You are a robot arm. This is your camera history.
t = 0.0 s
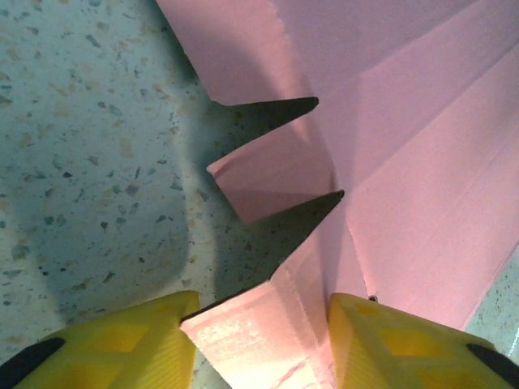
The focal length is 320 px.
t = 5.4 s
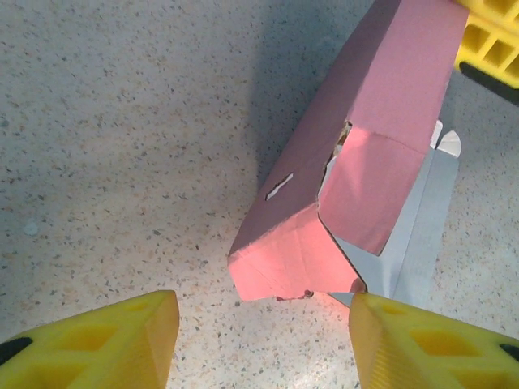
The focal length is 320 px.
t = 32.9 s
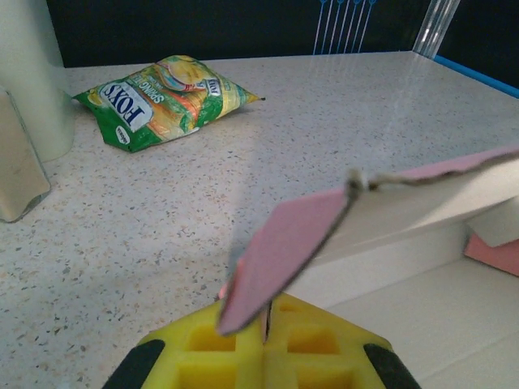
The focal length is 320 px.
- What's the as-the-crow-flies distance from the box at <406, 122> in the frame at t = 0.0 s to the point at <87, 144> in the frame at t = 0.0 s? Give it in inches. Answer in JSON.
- {"estimate_in": 3.9}
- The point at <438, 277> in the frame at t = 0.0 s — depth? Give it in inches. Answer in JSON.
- {"estimate_in": 5.7}
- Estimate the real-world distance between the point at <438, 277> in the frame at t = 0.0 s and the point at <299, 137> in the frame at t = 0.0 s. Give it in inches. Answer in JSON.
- {"estimate_in": 4.3}
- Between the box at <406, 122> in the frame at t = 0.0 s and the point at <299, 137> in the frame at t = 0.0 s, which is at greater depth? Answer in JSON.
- {"estimate": "box at <406, 122> in the frame at t = 0.0 s"}
